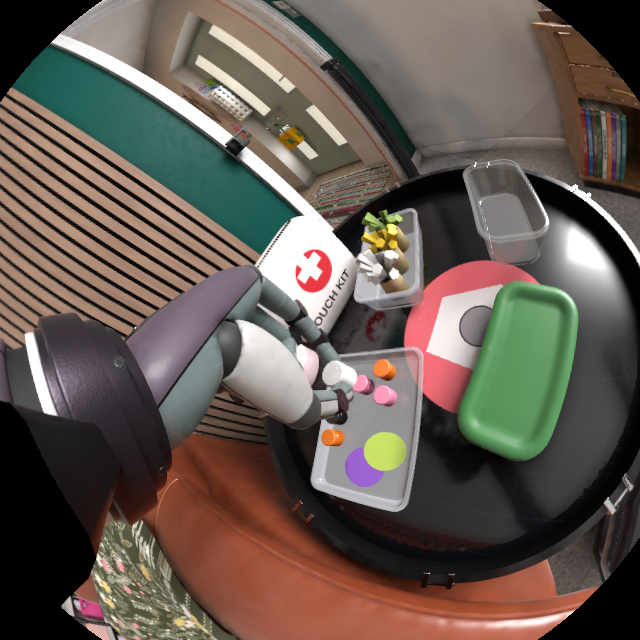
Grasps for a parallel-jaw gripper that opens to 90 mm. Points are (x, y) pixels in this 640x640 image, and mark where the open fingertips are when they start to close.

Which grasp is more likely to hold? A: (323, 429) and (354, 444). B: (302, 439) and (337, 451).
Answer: A

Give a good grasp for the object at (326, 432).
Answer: [[319, 431], [358, 440]]

